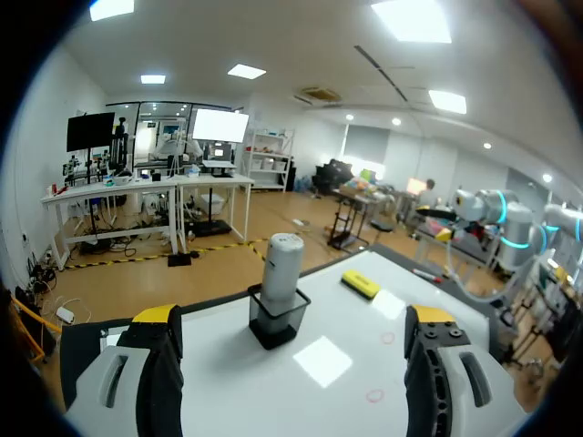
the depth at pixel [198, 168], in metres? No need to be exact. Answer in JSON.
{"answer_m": 1.7}
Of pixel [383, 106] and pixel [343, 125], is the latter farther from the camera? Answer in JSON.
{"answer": true}
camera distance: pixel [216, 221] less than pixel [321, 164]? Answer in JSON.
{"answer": true}
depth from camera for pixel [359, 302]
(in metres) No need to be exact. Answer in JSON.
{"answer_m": 0.4}
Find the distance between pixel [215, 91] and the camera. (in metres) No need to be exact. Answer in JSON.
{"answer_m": 3.9}
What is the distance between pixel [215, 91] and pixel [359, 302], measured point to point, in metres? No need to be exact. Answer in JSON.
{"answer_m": 5.5}
